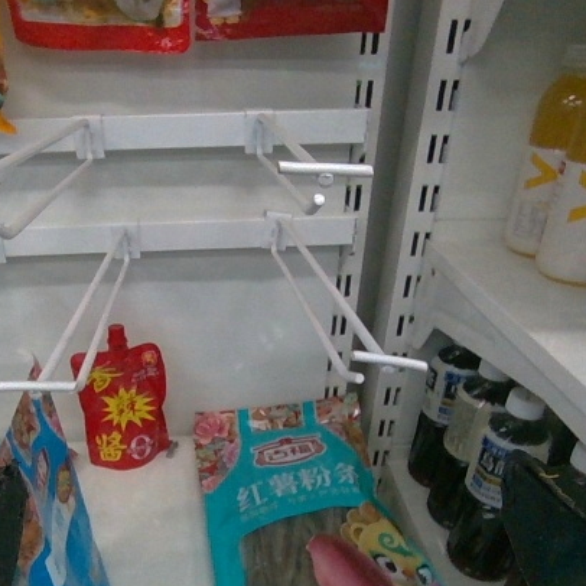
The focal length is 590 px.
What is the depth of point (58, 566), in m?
0.40
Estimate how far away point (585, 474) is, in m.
0.45
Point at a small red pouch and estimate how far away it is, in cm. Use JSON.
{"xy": [123, 396], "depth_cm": 63.3}
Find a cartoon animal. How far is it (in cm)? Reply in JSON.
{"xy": [365, 528], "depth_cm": 52.4}
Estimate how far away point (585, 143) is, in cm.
46.1
